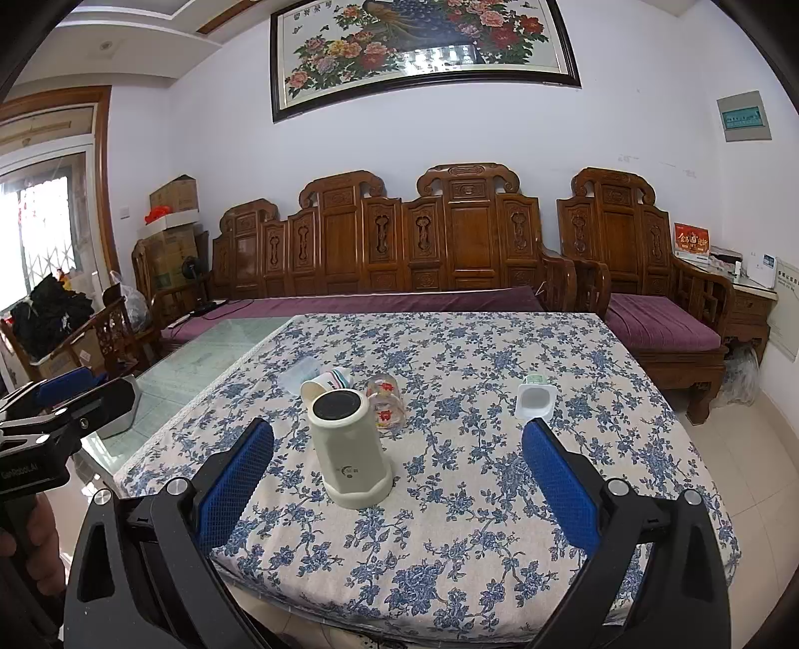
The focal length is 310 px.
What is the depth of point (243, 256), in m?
1.828
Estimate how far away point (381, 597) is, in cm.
22.3
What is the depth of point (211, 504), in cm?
6.3
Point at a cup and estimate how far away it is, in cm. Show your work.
Location: (334, 379)
Edge pixels: (301, 397), (350, 372)
Size in the image = √((350 - 301)² + (397 - 372)²) = 55 px
Actual size ≈ 10.2 cm
Distance from the camera = focal length × actual size / size in the image = 310 × 10.2 / 55 = 57.5 cm
